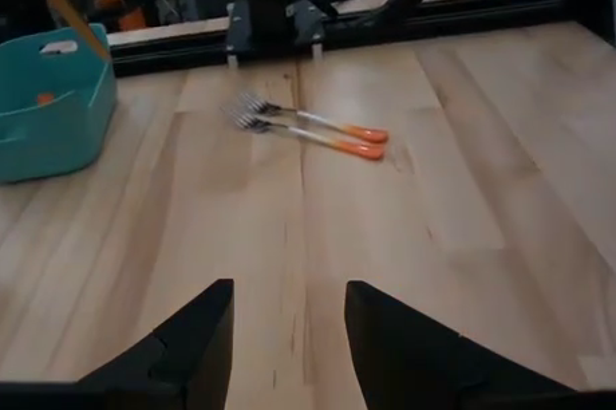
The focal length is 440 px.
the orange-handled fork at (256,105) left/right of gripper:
left
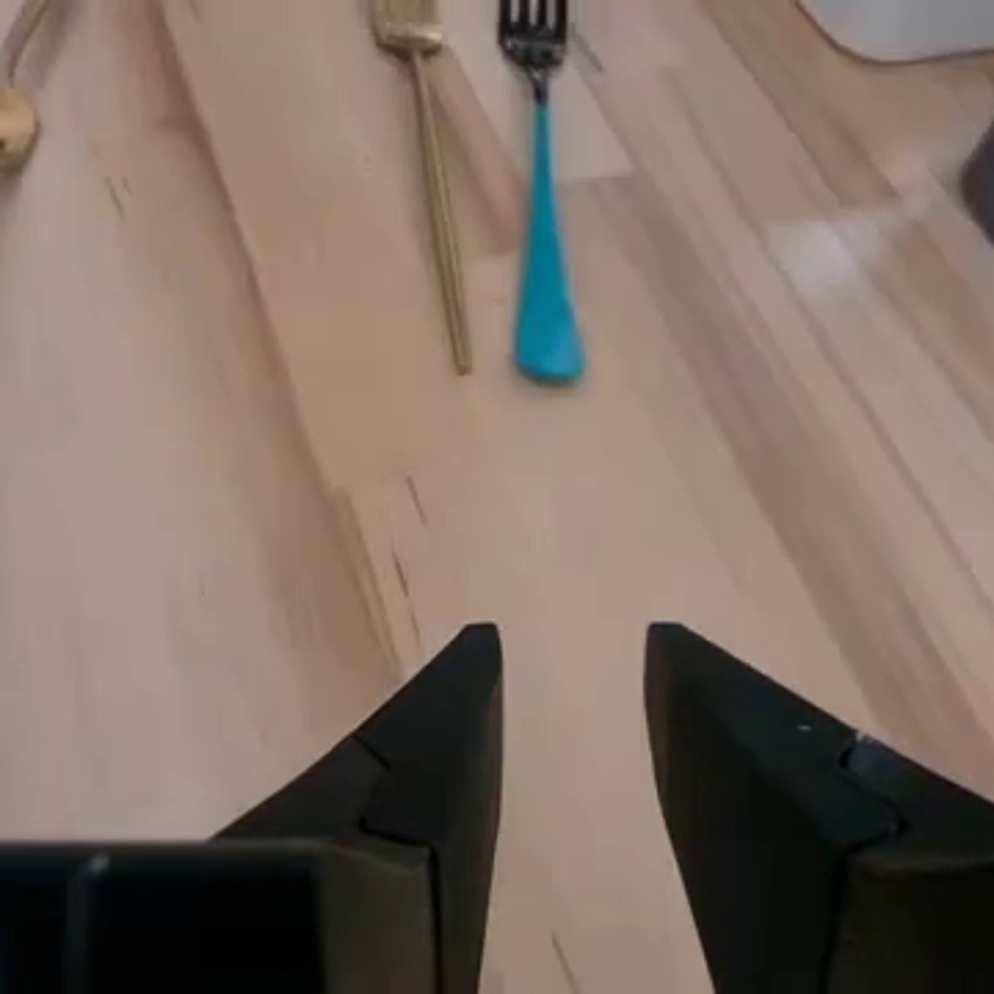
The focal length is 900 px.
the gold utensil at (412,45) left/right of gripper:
left
